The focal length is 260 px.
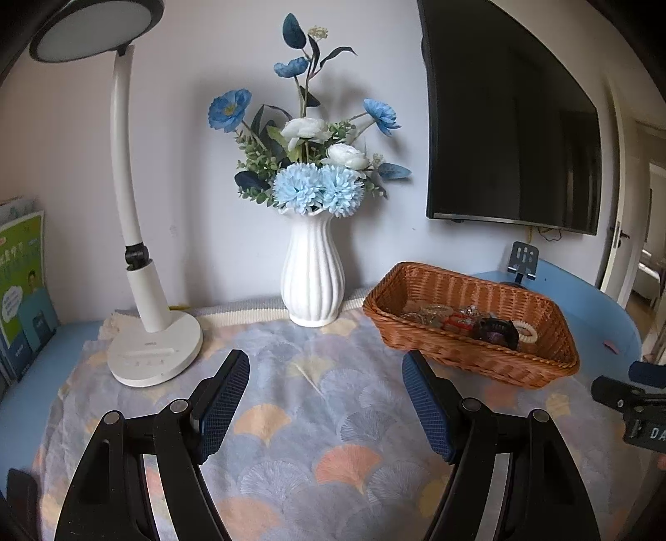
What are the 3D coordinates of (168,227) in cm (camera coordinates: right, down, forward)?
(-26.1, -9.4, 35.5)

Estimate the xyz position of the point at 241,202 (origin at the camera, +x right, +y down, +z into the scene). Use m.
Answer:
(-0.135, -0.129, 0.375)

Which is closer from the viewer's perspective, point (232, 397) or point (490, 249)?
point (232, 397)

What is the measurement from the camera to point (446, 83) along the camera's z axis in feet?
0.890

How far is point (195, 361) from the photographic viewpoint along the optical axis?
296 millimetres

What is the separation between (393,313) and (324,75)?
15.65 inches

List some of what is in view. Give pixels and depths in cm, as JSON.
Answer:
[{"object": "vase", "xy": [313, 274], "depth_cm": 33.4}, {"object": "lamp", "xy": [154, 349], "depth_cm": 28.5}]

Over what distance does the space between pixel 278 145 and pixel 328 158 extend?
85 millimetres

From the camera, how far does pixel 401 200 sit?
448mm

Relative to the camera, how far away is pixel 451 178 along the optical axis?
13.38 inches

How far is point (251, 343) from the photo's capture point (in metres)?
0.335

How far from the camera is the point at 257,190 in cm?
29.7

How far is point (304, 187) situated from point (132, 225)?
9.17 inches

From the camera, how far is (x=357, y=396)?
258 mm

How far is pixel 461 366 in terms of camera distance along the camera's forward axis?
0.275 m

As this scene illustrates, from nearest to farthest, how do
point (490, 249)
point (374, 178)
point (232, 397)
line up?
point (232, 397) < point (374, 178) < point (490, 249)

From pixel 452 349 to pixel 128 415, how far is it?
1.253ft

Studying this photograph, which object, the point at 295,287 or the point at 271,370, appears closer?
the point at 271,370
